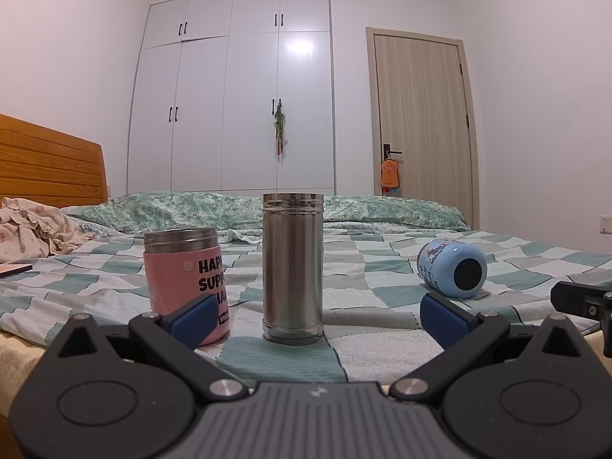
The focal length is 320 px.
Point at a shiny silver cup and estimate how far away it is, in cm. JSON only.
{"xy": [292, 268], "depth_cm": 29.5}
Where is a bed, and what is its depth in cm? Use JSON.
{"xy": [363, 273], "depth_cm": 58.9}
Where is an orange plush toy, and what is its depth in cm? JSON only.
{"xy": [390, 175], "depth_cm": 235.3}
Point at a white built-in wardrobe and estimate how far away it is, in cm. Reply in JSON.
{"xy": [237, 95], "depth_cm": 230.5}
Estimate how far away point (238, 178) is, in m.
2.325
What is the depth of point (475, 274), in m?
0.398
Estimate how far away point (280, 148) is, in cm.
233.2
